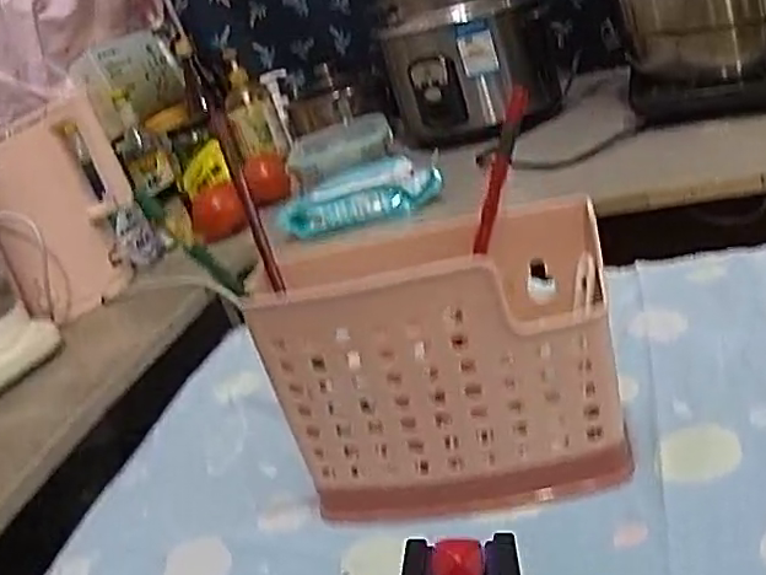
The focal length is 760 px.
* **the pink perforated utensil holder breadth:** 17.9 centimetres
